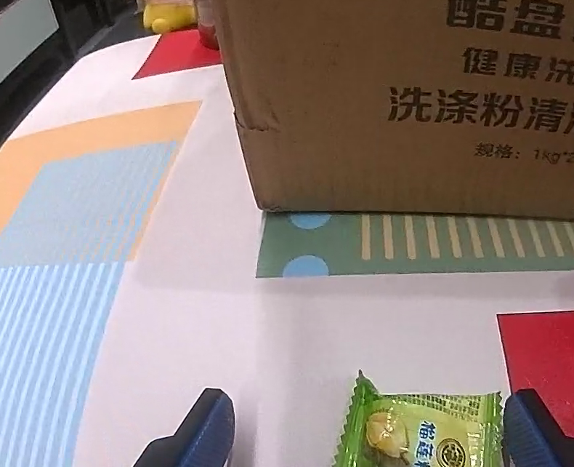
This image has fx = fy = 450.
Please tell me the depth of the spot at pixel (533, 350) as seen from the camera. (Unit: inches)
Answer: Approx. 5.0 inches.
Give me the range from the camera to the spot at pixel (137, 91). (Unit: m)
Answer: Approx. 0.300 metres.
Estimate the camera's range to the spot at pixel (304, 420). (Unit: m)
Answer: Approx. 0.127 metres.
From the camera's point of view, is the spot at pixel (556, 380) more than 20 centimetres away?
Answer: No.
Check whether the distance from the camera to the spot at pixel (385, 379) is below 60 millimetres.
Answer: No.
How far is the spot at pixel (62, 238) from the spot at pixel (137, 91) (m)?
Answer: Approx. 0.140 metres.
